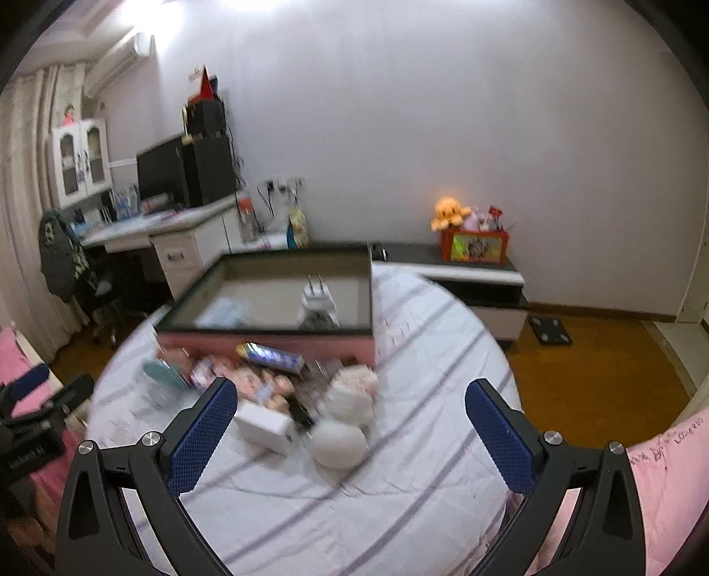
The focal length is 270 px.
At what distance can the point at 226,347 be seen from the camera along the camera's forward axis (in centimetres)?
28.7

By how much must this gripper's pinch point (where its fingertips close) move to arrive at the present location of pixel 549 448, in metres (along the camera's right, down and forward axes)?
(0.057, 0.006, -0.074)

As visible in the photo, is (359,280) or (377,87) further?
(377,87)

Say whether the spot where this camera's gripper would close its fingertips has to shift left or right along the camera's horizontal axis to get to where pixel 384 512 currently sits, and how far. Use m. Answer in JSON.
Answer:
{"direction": "right", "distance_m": 0.025}

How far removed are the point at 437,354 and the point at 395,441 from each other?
4.98 inches

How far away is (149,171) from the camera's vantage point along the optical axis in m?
1.27

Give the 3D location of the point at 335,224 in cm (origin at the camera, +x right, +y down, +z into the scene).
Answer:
(-7.7, -44.4, 147.6)

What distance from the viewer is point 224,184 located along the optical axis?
1.27m

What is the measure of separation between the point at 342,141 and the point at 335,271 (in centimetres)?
107.5

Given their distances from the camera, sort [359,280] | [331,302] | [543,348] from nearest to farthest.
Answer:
[331,302] → [359,280] → [543,348]

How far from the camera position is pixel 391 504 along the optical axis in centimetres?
16.6

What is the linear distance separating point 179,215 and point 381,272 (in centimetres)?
120.7

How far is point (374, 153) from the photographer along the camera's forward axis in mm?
1232

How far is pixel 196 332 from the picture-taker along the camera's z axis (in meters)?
0.28

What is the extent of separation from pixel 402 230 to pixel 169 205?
1.47 meters

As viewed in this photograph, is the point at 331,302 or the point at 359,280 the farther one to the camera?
the point at 359,280

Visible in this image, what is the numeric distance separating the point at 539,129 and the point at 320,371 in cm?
158.6

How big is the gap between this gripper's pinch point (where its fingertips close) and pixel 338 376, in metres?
0.13

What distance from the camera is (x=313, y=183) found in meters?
1.37

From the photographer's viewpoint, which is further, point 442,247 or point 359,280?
point 442,247

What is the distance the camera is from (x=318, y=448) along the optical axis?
185 mm

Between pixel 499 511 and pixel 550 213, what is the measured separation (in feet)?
5.27

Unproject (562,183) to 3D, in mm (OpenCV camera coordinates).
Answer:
(1195, -676, 1069)

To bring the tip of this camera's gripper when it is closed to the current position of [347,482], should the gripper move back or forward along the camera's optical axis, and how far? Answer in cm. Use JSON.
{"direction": "forward", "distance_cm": 5.6}

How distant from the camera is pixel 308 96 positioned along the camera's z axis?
1106 mm

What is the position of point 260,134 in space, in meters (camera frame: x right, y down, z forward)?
(-0.492, -0.945, 1.247)

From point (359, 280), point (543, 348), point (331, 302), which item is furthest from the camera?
point (543, 348)
